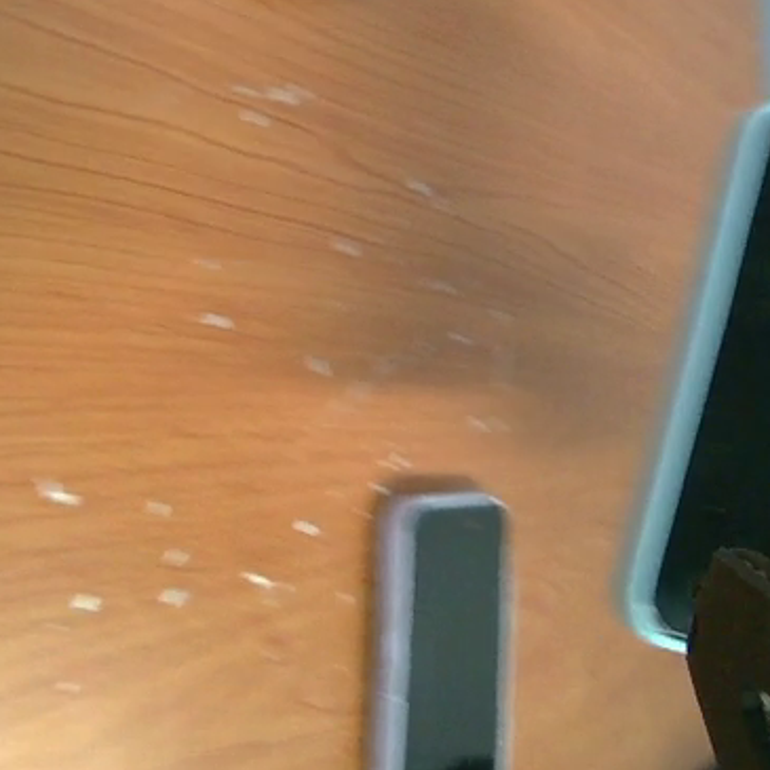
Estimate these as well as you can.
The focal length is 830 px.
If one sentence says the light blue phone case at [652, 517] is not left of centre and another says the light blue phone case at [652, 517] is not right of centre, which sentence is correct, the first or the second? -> the first
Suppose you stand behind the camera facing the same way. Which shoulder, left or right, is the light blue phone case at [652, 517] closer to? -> right
